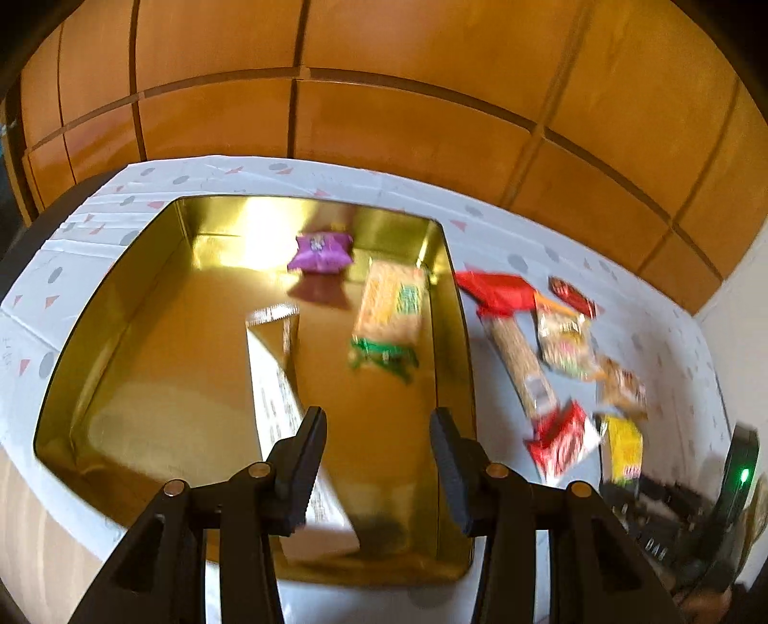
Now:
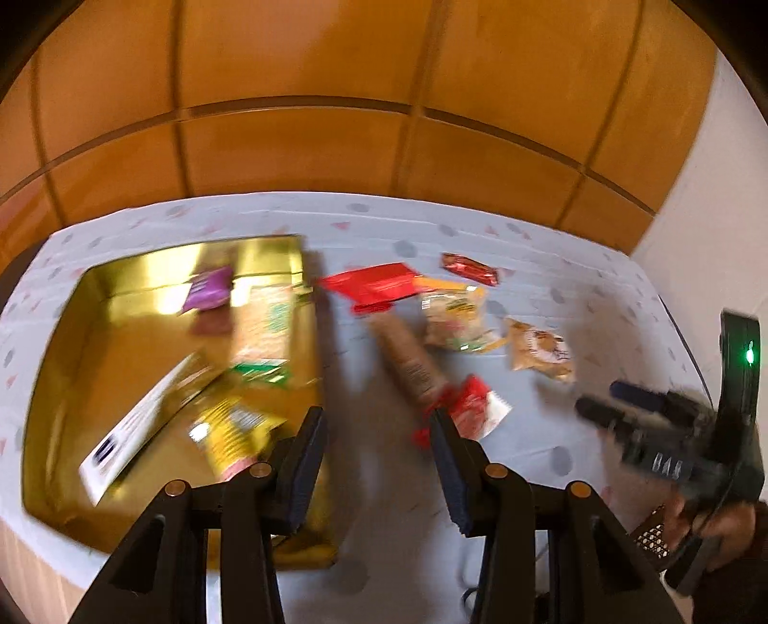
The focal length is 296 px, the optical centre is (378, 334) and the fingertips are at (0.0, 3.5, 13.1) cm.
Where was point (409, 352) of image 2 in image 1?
[532, 364]
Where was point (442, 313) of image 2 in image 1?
[556, 334]
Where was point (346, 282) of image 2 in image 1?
[472, 281]
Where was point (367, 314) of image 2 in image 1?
[491, 318]
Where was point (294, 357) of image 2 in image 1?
[419, 345]
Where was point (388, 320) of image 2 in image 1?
[511, 328]
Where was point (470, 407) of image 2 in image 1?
[572, 430]
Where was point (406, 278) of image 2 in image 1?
[526, 291]
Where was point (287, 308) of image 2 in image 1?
[417, 292]
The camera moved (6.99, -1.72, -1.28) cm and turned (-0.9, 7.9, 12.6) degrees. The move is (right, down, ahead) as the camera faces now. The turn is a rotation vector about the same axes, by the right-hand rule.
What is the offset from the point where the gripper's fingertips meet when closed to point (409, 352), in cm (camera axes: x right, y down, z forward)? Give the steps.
In image 1: (532, 364)
Lens distortion: too large to triangulate
Estimated depth ≈ 24.1 cm
Right of the camera = (x − centre x) × depth / focal length = (409 − 378) × 24.1 / 296 = 2.5 cm
Down from the camera = (y − centre y) × depth / focal length = (352 − 334) × 24.1 / 296 = 1.5 cm
Offset = (right, down, depth) − fingertips = (2.5, 1.5, 24.1) − (0.0, 3.5, 13.1) = (2.5, -2.0, 11.0) cm
Between the fingers? no
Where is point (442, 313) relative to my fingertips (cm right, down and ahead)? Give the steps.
In image 1: (556, 334)
Lens distortion: too large to triangulate
Estimated depth ≈ 27.9 cm
Right of the camera ≈ 6.2 cm
Down from the camera ≈ -2.0 cm
Offset = (right, down, depth) − fingertips = (6.2, -2.0, 27.9) − (0.0, 3.5, 13.1) = (6.2, -5.5, 14.8) cm
Between the fingers? no
